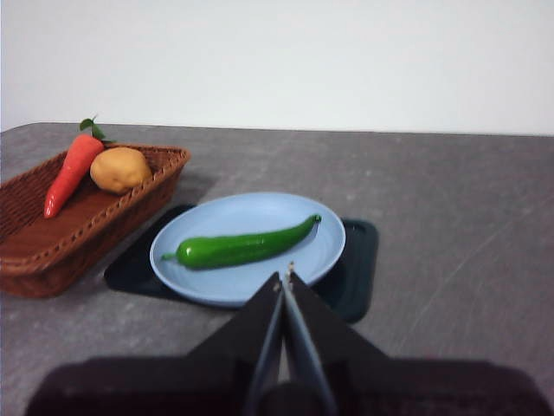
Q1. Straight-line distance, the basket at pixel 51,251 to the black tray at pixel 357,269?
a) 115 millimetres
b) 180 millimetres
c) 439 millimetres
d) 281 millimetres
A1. d

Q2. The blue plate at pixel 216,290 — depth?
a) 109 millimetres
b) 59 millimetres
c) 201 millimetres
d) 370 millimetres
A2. d

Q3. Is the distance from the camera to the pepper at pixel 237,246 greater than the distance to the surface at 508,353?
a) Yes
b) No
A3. a

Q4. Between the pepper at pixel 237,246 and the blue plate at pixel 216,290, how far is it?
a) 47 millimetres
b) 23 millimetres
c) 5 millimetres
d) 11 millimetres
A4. a

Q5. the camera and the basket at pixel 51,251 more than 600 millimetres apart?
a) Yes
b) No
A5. b

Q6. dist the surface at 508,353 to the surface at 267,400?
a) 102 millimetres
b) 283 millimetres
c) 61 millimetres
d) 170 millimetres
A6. b

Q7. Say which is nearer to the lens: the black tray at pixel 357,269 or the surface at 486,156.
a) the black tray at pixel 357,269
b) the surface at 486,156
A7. a

